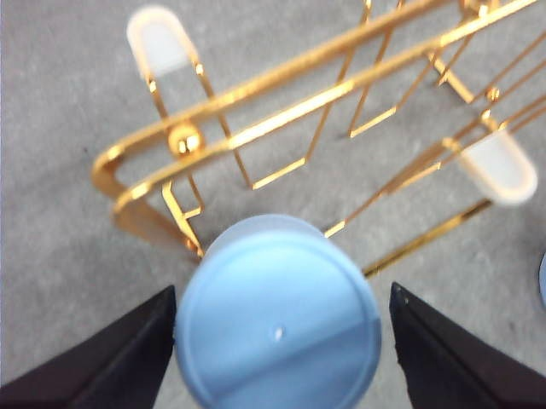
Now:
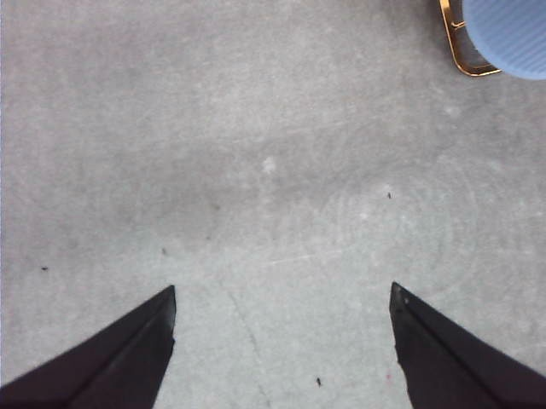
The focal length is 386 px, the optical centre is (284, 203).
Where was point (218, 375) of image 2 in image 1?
out of view
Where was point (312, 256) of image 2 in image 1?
out of view
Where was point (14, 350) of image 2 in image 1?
out of view
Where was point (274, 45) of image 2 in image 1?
hidden
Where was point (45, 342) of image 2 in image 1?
out of view
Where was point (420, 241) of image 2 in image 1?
out of view
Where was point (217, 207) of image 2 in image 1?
out of view
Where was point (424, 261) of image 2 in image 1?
out of view
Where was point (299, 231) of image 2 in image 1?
out of view
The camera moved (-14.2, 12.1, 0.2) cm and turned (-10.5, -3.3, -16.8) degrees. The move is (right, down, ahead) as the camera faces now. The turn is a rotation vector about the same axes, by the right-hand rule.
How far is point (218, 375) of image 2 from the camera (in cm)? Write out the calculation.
Same point in image 1: out of view, so can't triangulate
Depth by eye: about 24.0 cm
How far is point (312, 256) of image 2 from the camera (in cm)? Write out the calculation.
Same point in image 1: out of view, so can't triangulate
Depth by eye: about 24.8 cm
